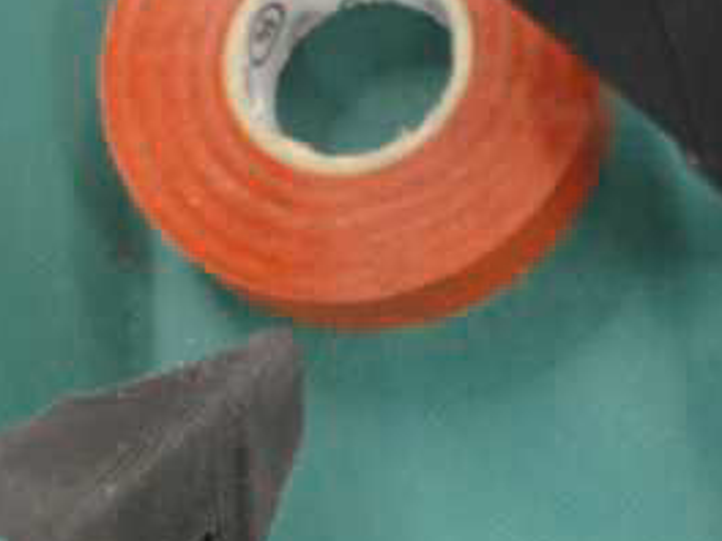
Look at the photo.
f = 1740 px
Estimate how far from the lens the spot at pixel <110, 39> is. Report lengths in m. It's about 0.260 meters away.
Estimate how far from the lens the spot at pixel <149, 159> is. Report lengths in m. It's about 0.254 meters away.
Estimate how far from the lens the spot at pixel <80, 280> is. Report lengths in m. It's about 0.272 meters away.
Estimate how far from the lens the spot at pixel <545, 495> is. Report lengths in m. It's about 0.248 meters away.
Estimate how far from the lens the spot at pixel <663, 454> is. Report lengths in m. It's about 0.246 meters away.
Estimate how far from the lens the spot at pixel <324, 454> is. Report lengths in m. It's about 0.257 meters away.
